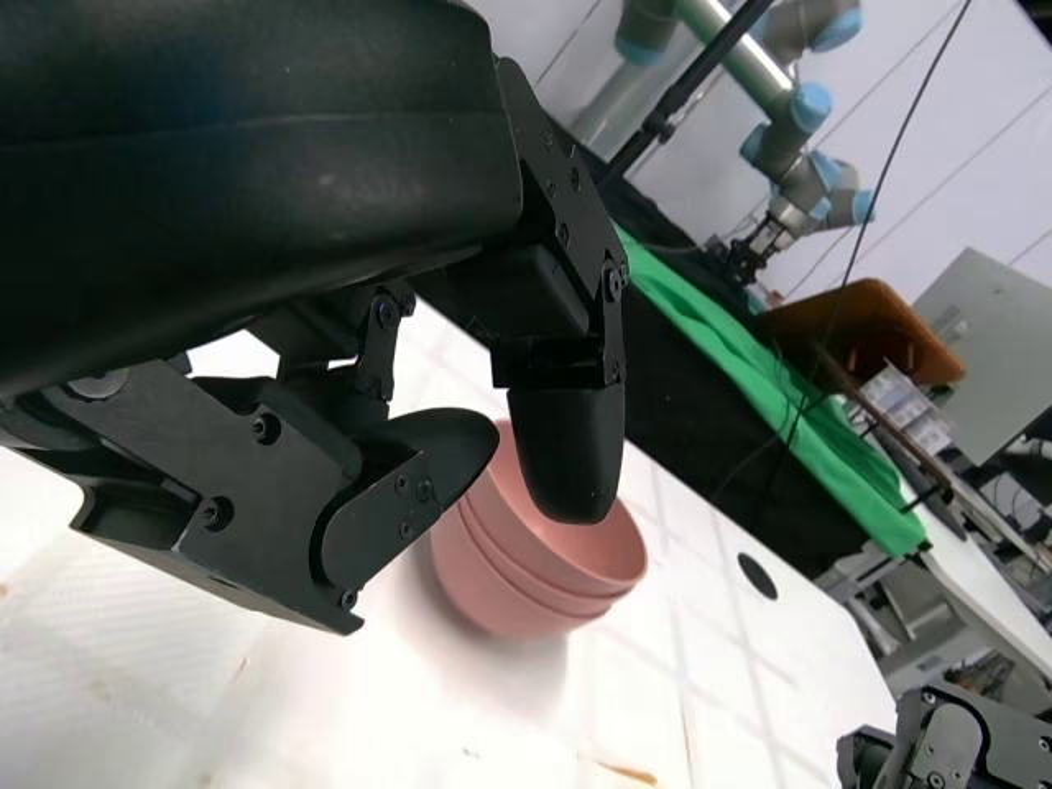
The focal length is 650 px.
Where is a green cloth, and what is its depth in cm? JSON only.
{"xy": [740, 380], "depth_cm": 93.1}
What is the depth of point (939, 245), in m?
1.907
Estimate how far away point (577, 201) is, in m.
0.133
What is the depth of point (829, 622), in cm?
73.6
